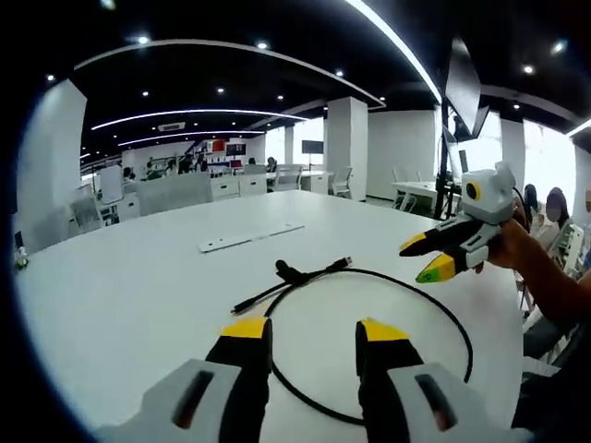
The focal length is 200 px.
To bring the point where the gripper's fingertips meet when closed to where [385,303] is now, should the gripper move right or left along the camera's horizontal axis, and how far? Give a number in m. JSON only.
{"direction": "right", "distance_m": 0.111}

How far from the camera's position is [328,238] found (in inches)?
18.56

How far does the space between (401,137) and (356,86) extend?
1.95 meters

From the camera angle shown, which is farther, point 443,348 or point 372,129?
point 372,129

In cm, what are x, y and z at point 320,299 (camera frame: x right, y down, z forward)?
(1.7, 10.3, 26.0)

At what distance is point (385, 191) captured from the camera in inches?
198.01

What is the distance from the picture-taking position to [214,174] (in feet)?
16.46

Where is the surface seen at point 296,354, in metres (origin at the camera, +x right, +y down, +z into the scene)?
(-0.013, 0.133, 0.170)

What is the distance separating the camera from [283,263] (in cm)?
34.0

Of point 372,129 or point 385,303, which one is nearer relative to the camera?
point 385,303

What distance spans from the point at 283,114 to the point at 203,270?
6.17 meters

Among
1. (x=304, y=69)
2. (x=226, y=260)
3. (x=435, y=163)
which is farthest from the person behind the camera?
(x=435, y=163)

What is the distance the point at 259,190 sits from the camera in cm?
252.0

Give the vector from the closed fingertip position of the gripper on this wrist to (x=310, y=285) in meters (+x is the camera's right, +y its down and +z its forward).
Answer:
(0.005, 0.041, 0.168)

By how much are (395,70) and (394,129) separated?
7.104 ft

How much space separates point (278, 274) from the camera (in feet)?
1.04

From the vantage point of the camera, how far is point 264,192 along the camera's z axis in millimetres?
2578

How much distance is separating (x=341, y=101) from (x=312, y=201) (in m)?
4.28

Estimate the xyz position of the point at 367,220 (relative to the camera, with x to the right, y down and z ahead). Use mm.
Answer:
(196, -22, 626)

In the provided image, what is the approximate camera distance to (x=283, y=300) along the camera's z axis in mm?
256

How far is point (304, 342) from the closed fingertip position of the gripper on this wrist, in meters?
0.10

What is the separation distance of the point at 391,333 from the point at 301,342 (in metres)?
0.14

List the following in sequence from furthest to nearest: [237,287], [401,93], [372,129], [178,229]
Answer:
1. [372,129]
2. [401,93]
3. [178,229]
4. [237,287]

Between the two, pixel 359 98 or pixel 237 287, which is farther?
pixel 359 98

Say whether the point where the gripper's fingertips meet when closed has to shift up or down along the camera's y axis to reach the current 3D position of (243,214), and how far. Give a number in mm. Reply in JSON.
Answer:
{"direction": "up", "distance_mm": 94}

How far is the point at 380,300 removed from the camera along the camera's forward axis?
0.829ft

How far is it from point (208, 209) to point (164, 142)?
23.400 feet
